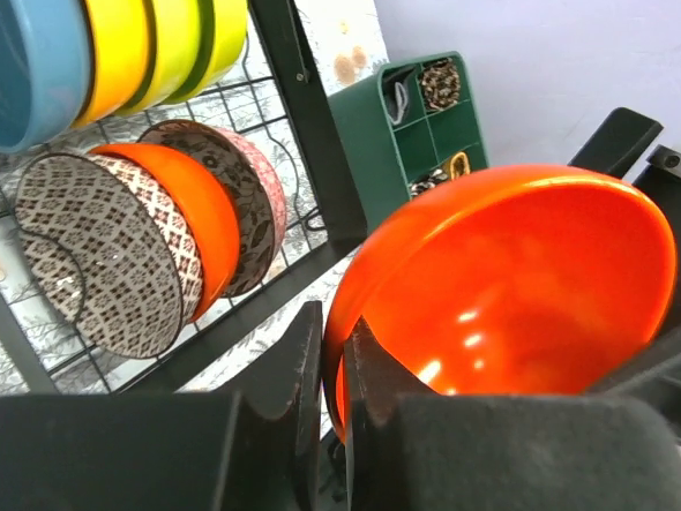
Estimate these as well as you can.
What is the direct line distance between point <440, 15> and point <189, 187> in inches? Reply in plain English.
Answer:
Straight line: 20 inches.
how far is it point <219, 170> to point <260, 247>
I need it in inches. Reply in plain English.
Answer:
approx 2 inches
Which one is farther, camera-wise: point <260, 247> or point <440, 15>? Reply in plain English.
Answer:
Point <440, 15>, by depth.
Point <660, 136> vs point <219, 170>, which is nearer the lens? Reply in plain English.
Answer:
Closer: point <219, 170>
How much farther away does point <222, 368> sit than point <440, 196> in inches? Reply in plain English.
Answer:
Estimated 10 inches.
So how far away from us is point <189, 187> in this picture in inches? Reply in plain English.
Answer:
9 inches, roughly.
